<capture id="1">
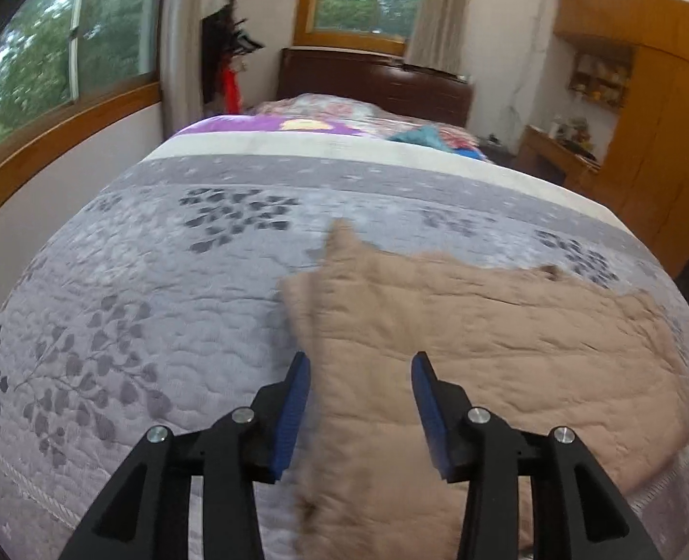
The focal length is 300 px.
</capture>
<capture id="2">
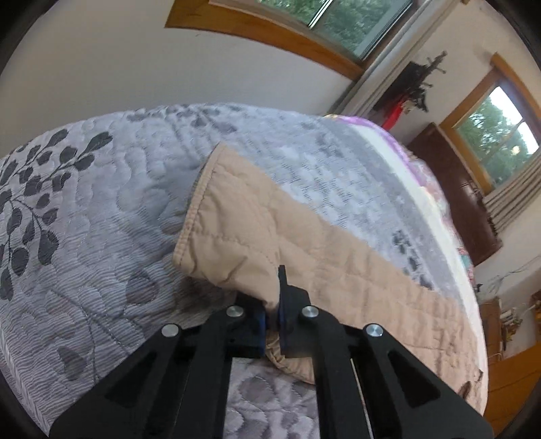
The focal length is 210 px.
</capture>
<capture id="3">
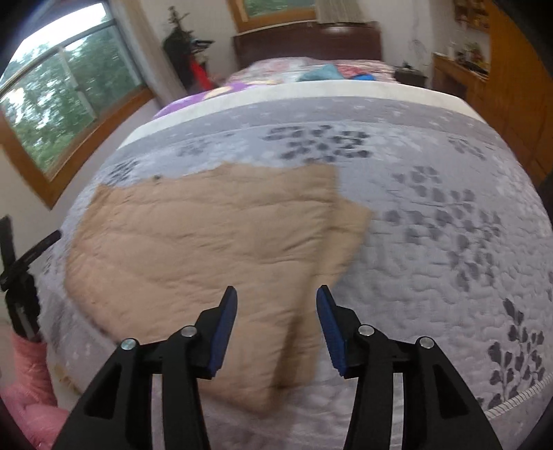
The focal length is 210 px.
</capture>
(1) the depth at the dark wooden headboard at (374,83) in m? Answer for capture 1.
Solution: The camera is 2.395 metres from the dark wooden headboard at (374,83).
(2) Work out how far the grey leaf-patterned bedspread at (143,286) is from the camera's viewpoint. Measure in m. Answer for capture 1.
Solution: That's 0.274 metres.
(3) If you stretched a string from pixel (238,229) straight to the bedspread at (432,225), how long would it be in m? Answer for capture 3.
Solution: Roughly 0.249 metres.
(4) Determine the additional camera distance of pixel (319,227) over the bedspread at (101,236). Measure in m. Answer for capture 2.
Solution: by 0.088 metres
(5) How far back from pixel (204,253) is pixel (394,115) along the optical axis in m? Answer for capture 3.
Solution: Estimated 0.149 metres.
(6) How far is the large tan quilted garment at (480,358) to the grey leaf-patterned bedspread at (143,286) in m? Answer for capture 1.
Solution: ~0.343 metres
